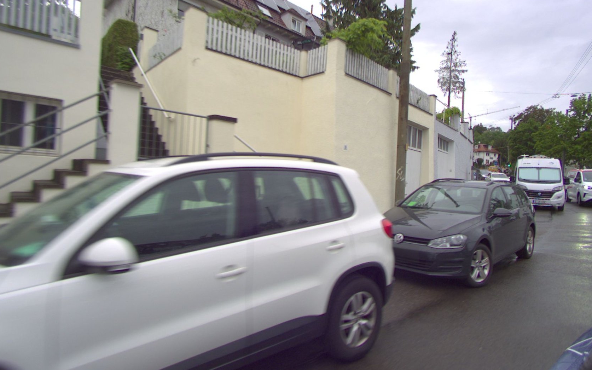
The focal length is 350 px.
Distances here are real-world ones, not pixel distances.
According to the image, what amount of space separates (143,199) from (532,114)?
88.7 m

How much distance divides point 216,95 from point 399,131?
581 cm

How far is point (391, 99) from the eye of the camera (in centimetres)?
1094

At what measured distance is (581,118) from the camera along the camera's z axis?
47.8 meters

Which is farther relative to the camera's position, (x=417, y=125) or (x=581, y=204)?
(x=581, y=204)

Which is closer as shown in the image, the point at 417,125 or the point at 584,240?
the point at 584,240

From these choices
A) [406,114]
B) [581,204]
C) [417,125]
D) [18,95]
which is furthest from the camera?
[581,204]

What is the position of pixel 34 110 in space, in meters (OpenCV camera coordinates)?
(-4.36, -1.20, 5.84)

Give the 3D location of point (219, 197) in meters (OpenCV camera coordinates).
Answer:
(-0.49, 0.07, 2.26)

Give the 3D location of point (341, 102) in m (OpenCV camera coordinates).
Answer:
(1.17, -2.04, 8.91)

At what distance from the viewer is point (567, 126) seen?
161ft

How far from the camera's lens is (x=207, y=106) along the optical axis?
780 centimetres

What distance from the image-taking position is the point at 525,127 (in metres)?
69.3

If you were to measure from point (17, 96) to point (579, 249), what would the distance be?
36.2ft

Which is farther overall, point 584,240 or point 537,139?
point 537,139

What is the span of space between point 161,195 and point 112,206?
28cm

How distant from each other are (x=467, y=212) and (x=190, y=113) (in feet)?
18.7

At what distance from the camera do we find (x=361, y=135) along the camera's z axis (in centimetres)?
961

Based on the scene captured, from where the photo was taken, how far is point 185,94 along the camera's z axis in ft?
25.0

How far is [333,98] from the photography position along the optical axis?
8854 millimetres

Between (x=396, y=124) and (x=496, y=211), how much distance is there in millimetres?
6227

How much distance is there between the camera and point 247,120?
8.50 m

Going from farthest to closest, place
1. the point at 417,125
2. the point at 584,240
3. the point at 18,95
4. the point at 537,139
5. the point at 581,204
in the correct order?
the point at 537,139
the point at 581,204
the point at 417,125
the point at 584,240
the point at 18,95
